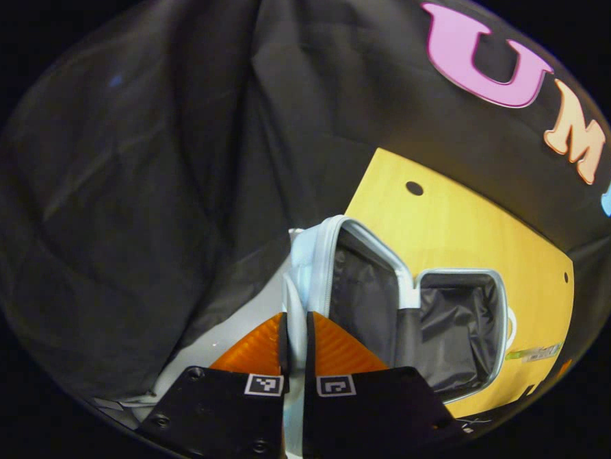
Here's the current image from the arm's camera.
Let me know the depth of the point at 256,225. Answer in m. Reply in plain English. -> Roughly 0.872 meters from the viewpoint.
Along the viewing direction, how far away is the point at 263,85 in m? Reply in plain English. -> About 0.475 meters from the camera.
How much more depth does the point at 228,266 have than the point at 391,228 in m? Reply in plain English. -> Just about 0.449 meters.
